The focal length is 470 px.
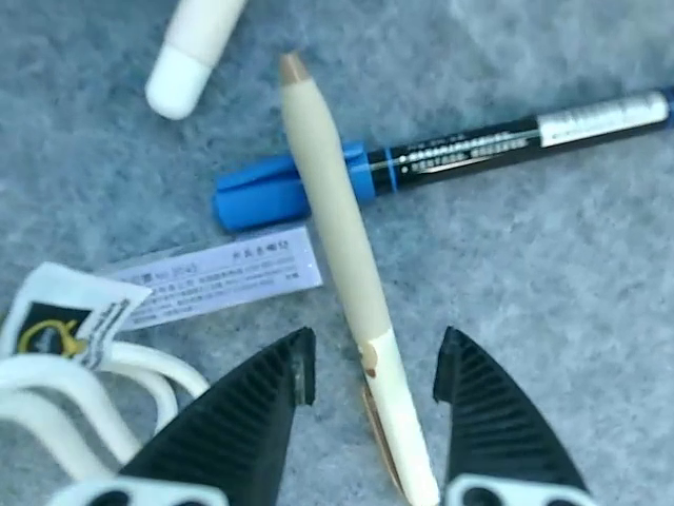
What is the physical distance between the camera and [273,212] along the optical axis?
0.376 ft

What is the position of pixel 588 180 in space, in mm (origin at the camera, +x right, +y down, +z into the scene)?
(62, -19, 123)

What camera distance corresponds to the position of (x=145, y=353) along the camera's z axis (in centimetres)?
12.7

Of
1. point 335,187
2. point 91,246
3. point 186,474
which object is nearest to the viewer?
point 186,474

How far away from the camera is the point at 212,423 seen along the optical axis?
0.091 m

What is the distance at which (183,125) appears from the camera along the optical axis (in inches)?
4.76

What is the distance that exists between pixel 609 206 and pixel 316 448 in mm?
110

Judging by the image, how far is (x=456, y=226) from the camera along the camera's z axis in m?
0.127

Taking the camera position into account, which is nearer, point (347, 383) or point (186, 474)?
point (186, 474)

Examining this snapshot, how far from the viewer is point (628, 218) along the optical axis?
0.126 meters

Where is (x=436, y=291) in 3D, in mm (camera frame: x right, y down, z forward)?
(24, 11, 132)

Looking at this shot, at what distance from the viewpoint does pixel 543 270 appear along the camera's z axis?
0.427 ft

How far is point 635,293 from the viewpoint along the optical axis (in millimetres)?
132

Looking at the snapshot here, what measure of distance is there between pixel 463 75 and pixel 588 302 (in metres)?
0.071

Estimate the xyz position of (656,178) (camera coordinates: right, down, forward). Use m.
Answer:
(0.079, -0.019, 0.123)

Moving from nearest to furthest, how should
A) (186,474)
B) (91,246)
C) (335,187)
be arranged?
1. (186,474)
2. (335,187)
3. (91,246)

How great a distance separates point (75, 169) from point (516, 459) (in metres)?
0.123

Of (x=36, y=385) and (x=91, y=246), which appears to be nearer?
(x=36, y=385)

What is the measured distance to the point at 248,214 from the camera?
0.379 feet

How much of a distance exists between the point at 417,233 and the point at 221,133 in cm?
5.7

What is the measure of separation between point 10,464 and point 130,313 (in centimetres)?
8.3

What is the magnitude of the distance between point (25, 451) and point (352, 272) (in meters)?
0.124

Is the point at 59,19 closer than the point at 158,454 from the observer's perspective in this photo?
No
